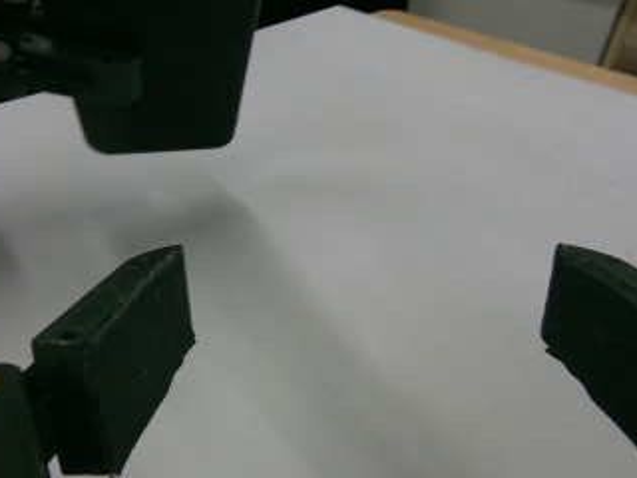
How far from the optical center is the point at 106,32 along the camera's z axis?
0.169m

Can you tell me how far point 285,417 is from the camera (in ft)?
0.565

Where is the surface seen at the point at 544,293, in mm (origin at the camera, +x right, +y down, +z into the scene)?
(112, 27, 210)

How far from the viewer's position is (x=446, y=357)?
0.188 metres

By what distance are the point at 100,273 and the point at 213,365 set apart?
91 mm

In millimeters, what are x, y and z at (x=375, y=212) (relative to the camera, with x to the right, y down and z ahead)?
(35, -16, 261)

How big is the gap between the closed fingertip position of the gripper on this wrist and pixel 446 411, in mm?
94

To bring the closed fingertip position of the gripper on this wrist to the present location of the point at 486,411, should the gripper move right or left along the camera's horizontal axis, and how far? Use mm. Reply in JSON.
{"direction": "right", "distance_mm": 55}

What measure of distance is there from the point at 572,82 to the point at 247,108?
0.288 meters

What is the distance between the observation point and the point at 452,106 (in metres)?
0.356

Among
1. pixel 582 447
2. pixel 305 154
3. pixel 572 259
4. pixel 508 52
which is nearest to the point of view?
pixel 572 259

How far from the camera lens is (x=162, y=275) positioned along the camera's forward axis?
82 millimetres

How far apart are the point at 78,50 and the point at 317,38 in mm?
365

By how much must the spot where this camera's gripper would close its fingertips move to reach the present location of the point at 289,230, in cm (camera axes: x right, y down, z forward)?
(-2.8, -1.2, 14.1)

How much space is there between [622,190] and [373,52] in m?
0.279

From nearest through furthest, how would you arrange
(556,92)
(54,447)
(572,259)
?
(54,447) → (572,259) → (556,92)

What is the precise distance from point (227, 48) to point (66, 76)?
63 millimetres

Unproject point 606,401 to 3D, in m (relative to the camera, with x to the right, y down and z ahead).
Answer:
(0.052, 0.029, 0.076)

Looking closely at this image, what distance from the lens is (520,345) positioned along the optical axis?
19.0 cm

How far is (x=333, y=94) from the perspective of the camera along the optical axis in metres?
0.381

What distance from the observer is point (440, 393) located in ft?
0.577

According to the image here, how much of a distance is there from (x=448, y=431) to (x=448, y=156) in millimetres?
195

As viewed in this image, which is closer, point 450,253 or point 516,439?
point 516,439

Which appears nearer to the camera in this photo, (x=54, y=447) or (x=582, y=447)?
(x=54, y=447)

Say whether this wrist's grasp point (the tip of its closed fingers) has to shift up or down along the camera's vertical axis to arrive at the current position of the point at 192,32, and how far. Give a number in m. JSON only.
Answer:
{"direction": "up", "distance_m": 0.089}

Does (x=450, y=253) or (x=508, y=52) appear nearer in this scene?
(x=450, y=253)

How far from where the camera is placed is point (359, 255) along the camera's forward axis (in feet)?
0.771
